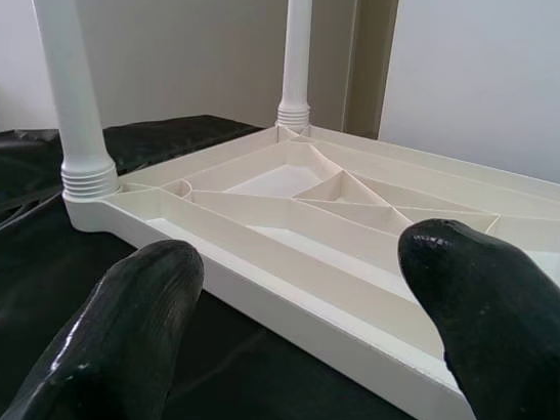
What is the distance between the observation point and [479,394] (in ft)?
0.240

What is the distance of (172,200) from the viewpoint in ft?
1.079

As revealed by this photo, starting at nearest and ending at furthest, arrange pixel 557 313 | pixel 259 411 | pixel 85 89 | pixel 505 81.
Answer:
pixel 557 313, pixel 259 411, pixel 85 89, pixel 505 81

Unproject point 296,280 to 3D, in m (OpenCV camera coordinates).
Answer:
(0.010, 0.042, 0.251)

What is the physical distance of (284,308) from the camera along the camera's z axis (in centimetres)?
22.0

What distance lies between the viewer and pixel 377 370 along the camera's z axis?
0.627ft

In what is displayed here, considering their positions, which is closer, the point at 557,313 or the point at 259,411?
the point at 557,313

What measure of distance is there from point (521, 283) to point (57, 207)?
37.9 cm

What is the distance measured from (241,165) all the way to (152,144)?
123 mm

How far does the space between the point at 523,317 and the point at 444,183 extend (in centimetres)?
39.2

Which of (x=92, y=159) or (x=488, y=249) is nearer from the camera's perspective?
(x=488, y=249)

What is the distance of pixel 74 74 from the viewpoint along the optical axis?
316mm

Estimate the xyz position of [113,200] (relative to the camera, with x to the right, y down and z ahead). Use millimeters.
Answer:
(-134, -8, 326)

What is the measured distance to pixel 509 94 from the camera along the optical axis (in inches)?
17.63

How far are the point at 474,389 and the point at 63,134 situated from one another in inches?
13.70

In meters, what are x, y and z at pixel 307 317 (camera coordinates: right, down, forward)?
(0.014, 0.054, 0.211)

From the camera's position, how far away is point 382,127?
51.5cm

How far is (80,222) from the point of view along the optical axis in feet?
1.088

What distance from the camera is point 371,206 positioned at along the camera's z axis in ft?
1.171

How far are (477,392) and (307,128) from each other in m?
0.478

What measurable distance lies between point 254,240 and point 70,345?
0.695 feet

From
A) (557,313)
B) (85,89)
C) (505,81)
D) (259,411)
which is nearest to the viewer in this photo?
(557,313)

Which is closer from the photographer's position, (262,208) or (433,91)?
(262,208)
